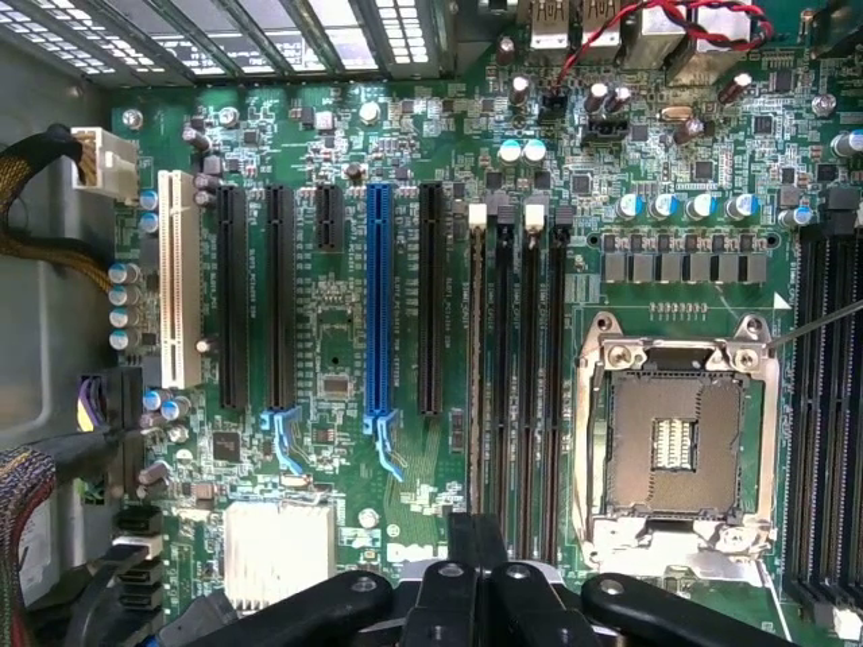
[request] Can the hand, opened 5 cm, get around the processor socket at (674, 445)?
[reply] no
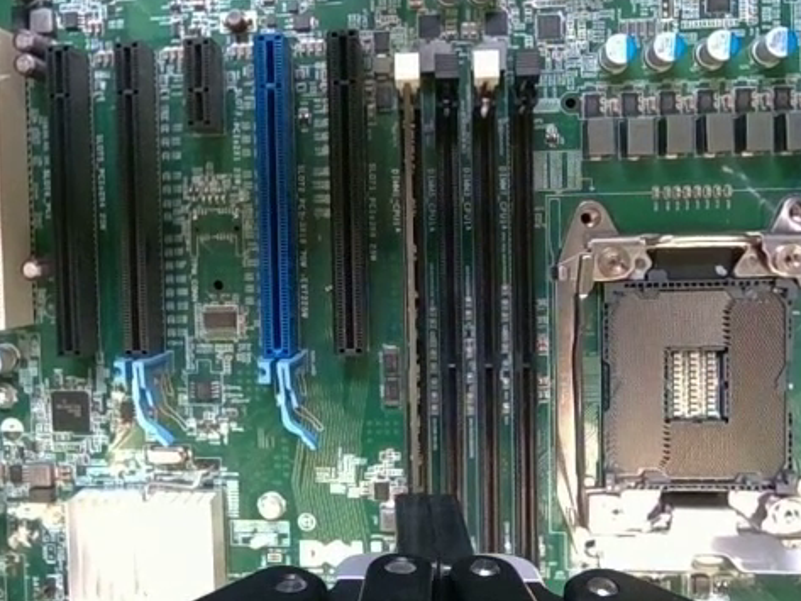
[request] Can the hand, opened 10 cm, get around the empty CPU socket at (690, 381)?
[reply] yes
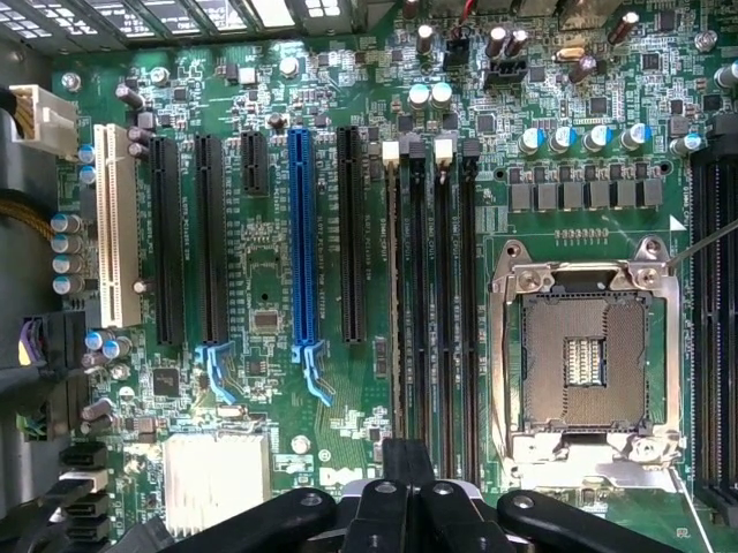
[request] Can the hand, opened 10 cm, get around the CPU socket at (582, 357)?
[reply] yes
